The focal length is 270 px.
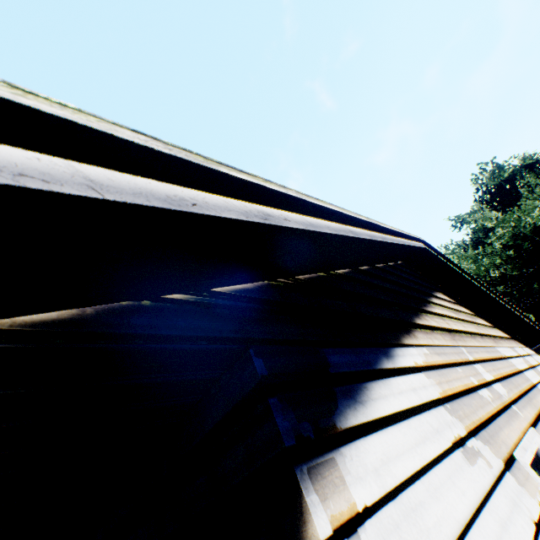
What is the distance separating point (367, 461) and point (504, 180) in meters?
78.5

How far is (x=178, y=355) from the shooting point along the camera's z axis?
109 cm

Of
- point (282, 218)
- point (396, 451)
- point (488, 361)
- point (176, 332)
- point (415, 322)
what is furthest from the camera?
point (488, 361)

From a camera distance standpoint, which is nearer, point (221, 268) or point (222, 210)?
point (222, 210)

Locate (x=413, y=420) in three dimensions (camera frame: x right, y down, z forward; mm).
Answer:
(839, 878, 1574)

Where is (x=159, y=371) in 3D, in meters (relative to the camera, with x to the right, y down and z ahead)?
(-0.46, 0.42, 1.12)

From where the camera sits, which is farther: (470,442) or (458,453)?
(470,442)

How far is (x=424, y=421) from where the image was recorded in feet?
5.37

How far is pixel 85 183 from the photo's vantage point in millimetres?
555

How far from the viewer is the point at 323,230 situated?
4.77 feet

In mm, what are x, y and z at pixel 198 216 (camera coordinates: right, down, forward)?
(-201, -151, 763)

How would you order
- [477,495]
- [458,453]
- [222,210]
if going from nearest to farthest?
[222,210]
[477,495]
[458,453]

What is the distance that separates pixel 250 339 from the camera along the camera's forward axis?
4.21 ft

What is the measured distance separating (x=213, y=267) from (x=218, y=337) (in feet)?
1.04

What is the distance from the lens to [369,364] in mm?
1759

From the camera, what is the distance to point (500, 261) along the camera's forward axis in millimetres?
50656

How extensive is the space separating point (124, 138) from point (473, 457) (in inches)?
93.6

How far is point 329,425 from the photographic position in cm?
117

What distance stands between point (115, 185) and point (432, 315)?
418 cm

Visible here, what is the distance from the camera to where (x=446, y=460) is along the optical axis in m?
1.47

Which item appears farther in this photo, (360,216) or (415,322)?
(415,322)

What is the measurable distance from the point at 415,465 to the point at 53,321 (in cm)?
164

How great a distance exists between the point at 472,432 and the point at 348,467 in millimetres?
1428
